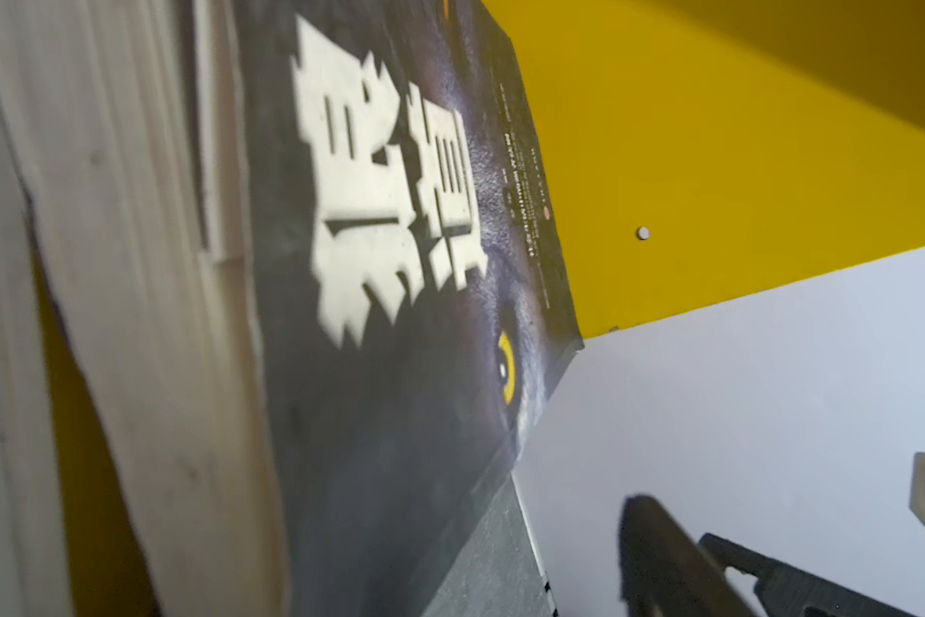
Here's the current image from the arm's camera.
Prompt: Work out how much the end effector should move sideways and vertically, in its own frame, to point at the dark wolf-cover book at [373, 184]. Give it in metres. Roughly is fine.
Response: left 0.01, up 0.05

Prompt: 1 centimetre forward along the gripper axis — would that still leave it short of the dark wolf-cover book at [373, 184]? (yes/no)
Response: yes

